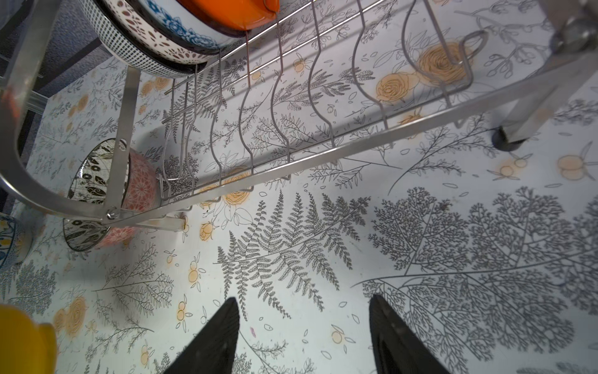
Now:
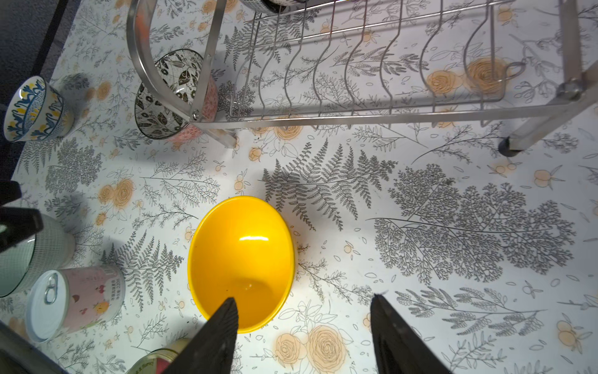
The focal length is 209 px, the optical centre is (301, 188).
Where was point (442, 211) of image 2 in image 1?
[448, 249]
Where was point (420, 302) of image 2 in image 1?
out of view
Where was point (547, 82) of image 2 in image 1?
[522, 46]
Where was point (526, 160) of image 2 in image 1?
[537, 148]
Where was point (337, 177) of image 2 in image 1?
[303, 236]
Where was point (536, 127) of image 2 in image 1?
[536, 103]
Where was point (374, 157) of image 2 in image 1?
[340, 199]
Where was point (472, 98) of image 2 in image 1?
[436, 94]
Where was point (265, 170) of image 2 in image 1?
[220, 248]
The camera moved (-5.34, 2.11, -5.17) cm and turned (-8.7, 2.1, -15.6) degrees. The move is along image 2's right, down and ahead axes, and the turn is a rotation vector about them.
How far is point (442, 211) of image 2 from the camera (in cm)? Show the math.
In image 1: (448, 249)
Lens distortion: small
Corrected for the turn = (448, 249) rotated by (8.7, -2.1, 15.6) degrees = (415, 249)
Shift in y = 249 - 211 = 38 px
Pixels from centre = 249 - 188 = 61 px
Depth = (focal length * move down - pixels from centre * move ahead) / shift = (209 * 2.11 - 61 * (-5.17)) / 38 = (440.99 - (-315.37)) / 38 = 756.36 / 38 = 19.9 cm
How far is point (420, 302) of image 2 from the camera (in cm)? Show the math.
In image 1: out of view, so can't triangulate
Estimated depth ≈ 19.3 cm
